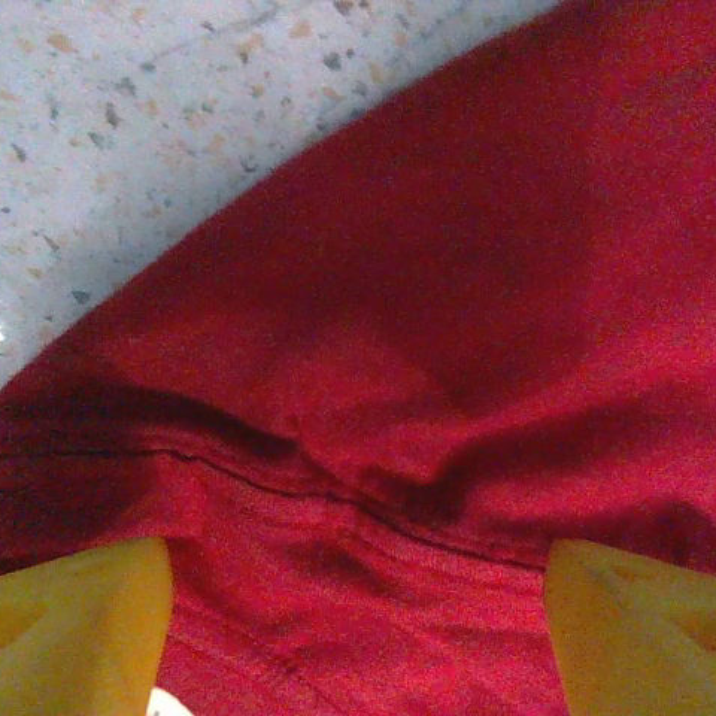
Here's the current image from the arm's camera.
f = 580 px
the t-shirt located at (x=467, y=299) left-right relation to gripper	right
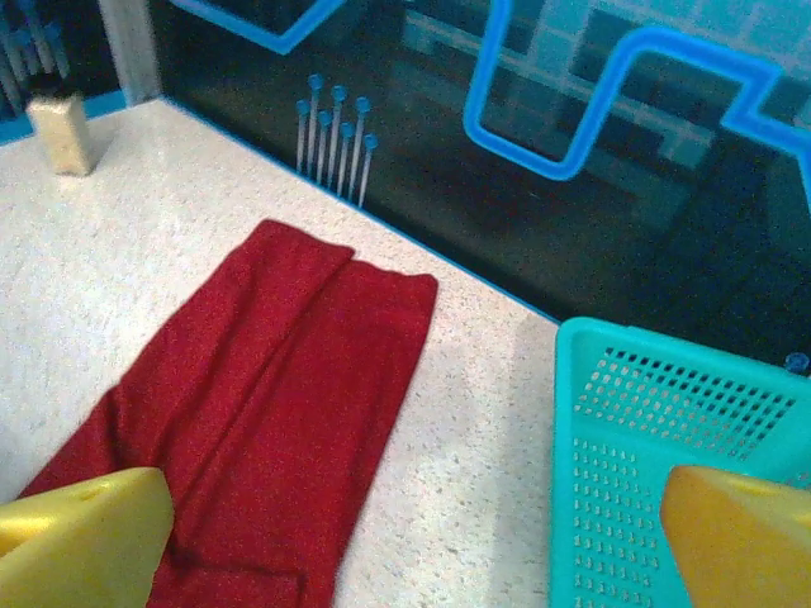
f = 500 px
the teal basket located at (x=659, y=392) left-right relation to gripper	right
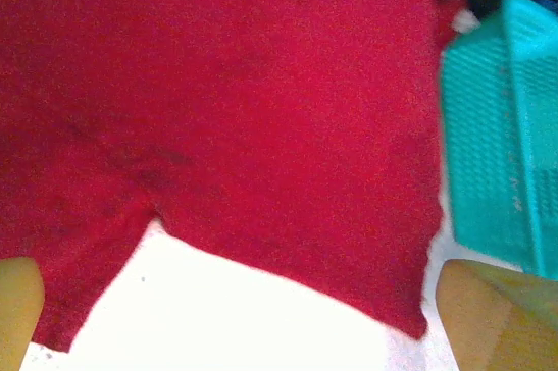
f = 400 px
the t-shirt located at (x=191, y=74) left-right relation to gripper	left
